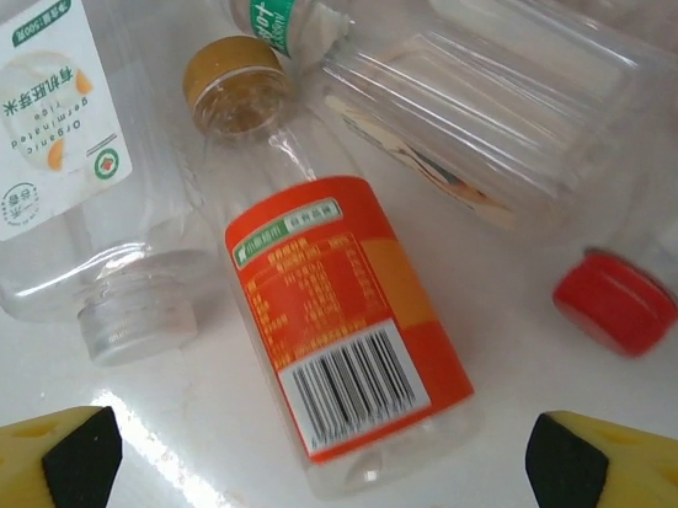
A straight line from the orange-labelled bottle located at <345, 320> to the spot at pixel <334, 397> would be 2.1 cm long.
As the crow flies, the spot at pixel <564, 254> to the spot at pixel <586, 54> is 7.3 cm.
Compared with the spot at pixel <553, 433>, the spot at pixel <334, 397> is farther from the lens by 4.0 cm.
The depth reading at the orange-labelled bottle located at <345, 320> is 13.2 cm.
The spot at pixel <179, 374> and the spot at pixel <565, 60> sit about 17.9 cm from each other.
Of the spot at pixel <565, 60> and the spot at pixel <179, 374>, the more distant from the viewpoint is the spot at pixel <179, 374>.
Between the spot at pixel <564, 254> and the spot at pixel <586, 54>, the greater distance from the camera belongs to the spot at pixel <564, 254>.
